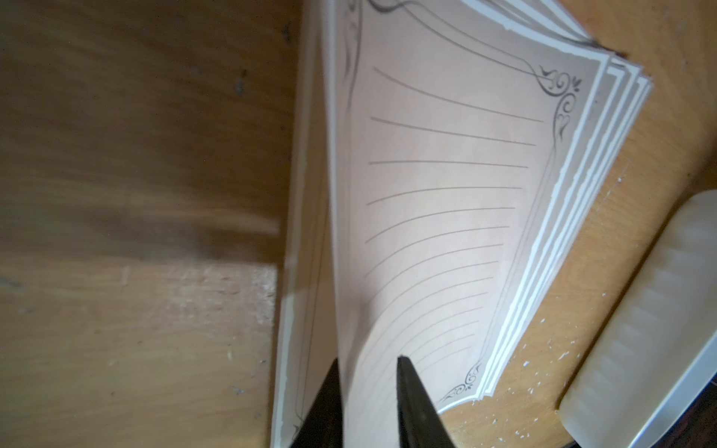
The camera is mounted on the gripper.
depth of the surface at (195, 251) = 91 millimeters
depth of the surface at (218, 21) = 72 millimeters
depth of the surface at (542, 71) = 123 millimeters
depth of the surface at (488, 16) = 100 millimeters
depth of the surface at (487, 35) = 102 millimeters
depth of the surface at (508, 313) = 200 millimeters
